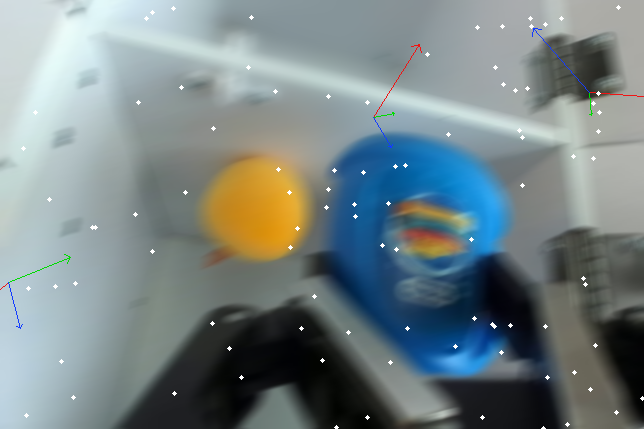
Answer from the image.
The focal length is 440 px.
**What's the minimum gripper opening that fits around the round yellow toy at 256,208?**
About 6.4 cm, judging by the image.

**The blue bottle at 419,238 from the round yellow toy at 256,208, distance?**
Estimated: 13.3 cm.

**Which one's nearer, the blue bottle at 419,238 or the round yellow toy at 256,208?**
The blue bottle is closer.

